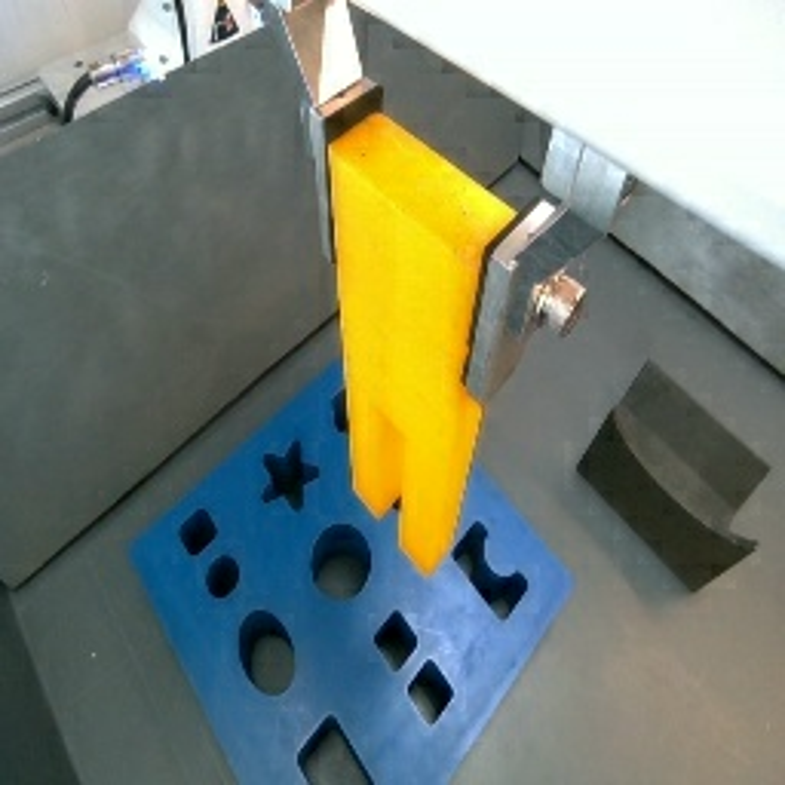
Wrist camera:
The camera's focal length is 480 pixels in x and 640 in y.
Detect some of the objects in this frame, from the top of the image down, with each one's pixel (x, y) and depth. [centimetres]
- black curved block: [670, 467], 43.6 cm
- blue shape sorting board: [302, 630], 31.5 cm

